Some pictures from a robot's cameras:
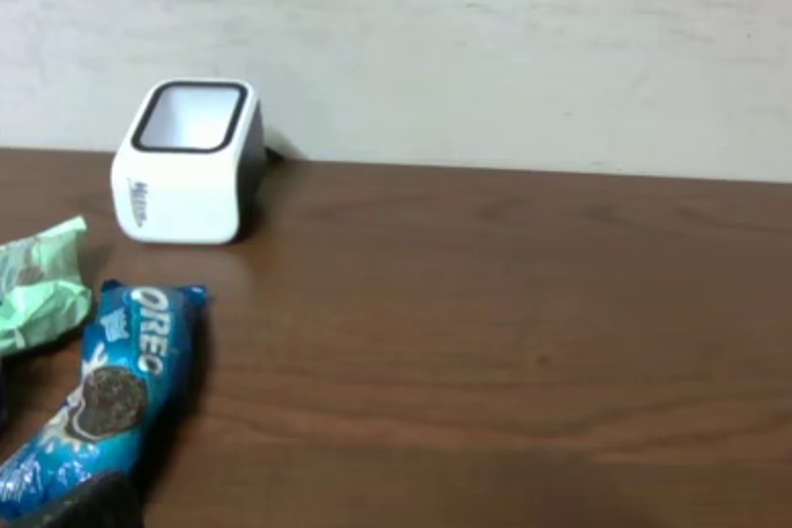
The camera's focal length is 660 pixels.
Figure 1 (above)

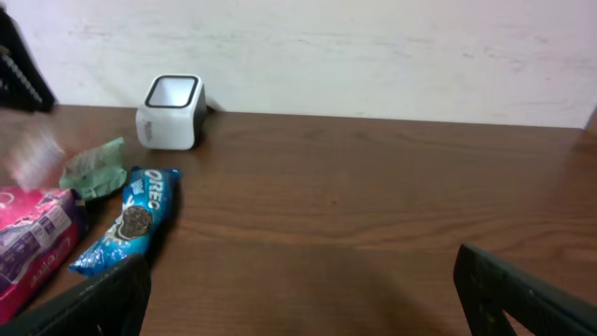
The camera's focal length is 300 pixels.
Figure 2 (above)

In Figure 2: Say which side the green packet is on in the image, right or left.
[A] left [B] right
A
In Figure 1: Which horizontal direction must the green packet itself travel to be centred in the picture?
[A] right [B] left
A
